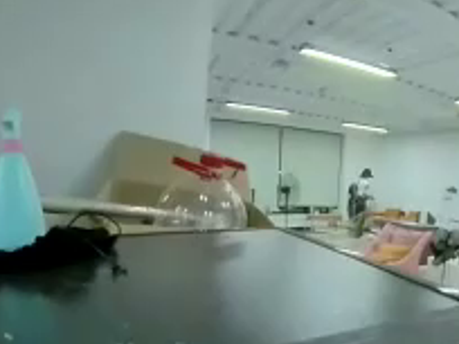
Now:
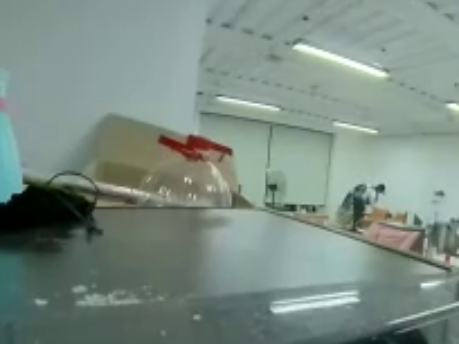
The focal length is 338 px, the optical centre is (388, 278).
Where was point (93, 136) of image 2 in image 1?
[107, 154]
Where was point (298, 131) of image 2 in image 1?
[308, 133]
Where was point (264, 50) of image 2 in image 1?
[271, 56]
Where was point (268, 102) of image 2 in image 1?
[278, 106]
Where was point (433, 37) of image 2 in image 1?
[439, 35]
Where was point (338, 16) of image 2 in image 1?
[343, 19]
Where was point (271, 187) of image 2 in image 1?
[284, 190]
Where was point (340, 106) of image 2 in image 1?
[349, 107]
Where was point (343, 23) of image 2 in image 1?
[348, 26]
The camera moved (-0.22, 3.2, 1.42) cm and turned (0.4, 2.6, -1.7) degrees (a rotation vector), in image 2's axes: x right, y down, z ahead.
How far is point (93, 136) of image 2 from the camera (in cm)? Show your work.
In image 1: (107, 154)
Lens distortion: too large to triangulate
Depth by eye ≈ 101.3 cm
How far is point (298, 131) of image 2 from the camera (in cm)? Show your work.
In image 1: (308, 133)
Lens distortion: too large to triangulate
Depth by eye ≈ 536.8 cm
